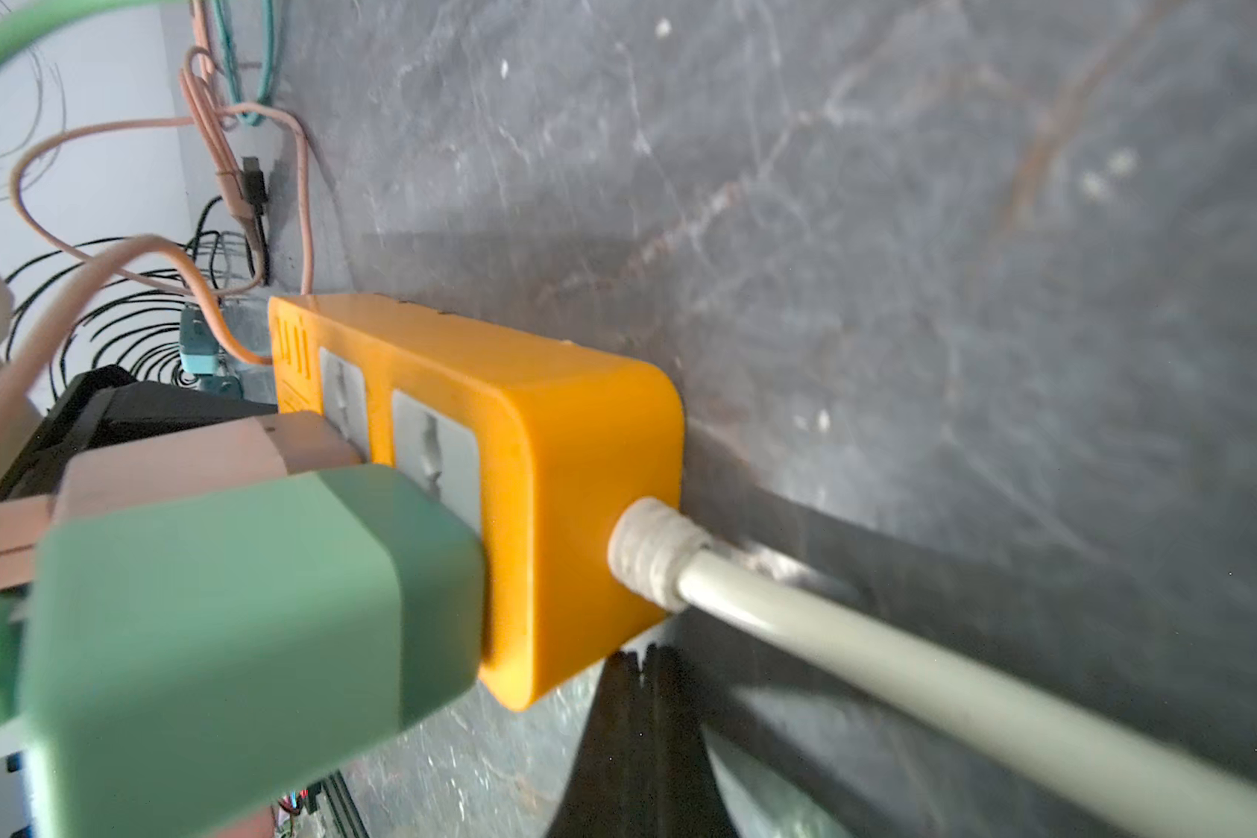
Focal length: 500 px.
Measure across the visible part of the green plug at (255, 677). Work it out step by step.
Real size ≈ 4.2 cm
Edges: (217, 493), (280, 795)
Size in pixels = sqrt((280 - 217)^2 + (795 - 493)^2) = 309 px
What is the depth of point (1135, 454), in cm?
4.8
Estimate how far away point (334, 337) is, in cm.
11.7
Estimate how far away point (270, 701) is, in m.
0.060
